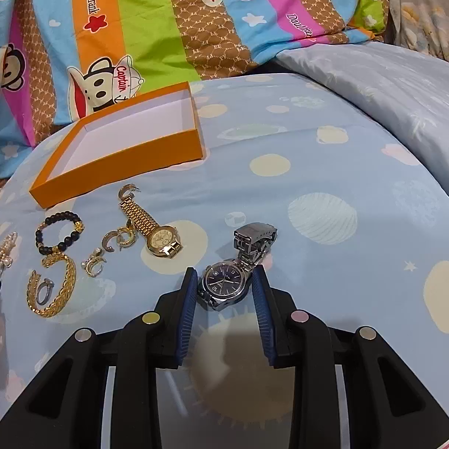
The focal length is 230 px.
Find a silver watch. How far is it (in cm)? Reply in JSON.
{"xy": [225, 283], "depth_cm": 12.0}
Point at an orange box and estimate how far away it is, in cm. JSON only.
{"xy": [120, 154], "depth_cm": 19.3}
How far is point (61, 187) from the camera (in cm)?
20.0
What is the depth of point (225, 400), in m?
0.086
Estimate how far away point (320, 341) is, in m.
0.062
